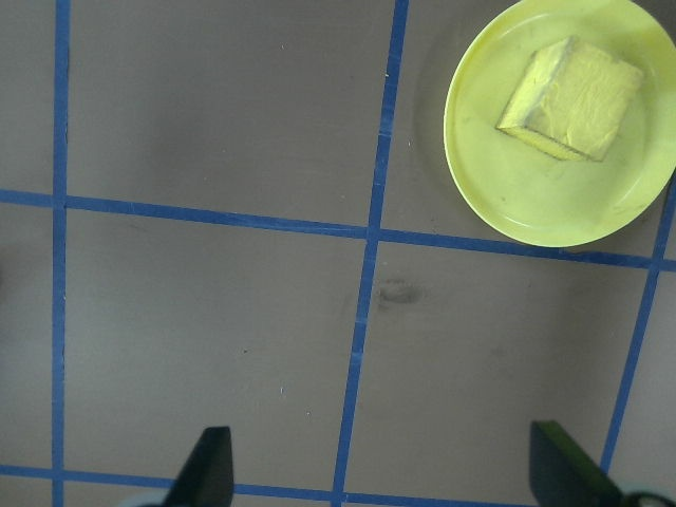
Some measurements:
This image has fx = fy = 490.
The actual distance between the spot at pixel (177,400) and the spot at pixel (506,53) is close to 37.9 centimetres.
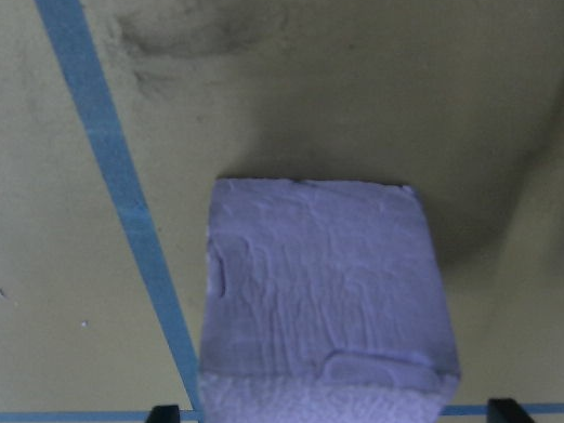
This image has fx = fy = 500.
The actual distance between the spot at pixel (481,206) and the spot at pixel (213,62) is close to 8.8 centimetres.
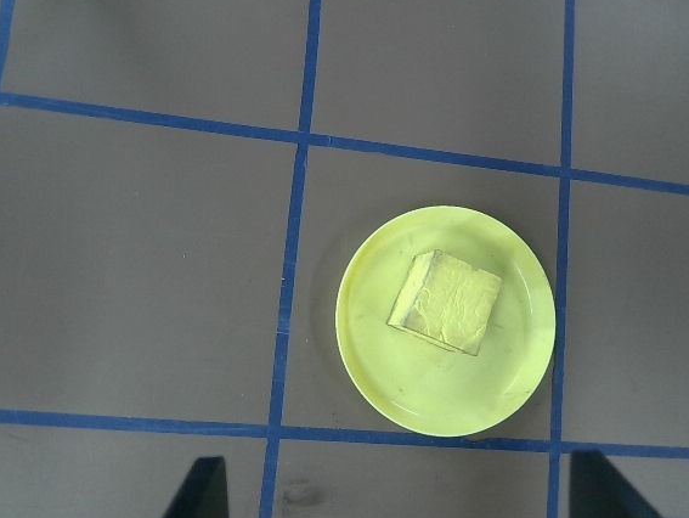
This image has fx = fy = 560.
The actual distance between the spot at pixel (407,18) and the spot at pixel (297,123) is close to 13.8 centimetres.
